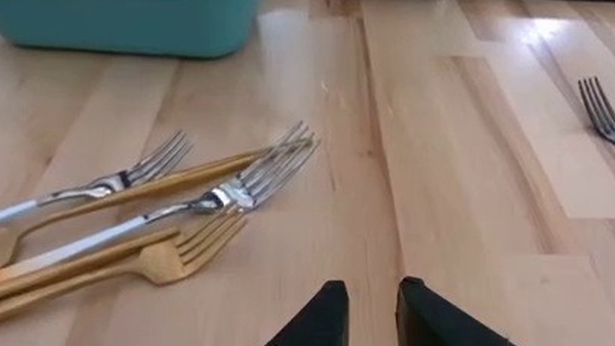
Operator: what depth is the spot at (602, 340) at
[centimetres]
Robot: Maybe 19.8 centimetres.
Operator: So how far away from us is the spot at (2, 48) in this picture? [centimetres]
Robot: Roughly 36.9 centimetres.
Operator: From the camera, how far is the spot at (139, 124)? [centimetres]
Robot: Estimated at 30.4 centimetres.
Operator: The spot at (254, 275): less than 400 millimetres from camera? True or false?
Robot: true
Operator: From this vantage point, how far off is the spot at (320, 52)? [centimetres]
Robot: It's 38.2 centimetres away.
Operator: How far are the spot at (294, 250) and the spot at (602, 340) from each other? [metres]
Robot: That's roughly 0.140 metres.
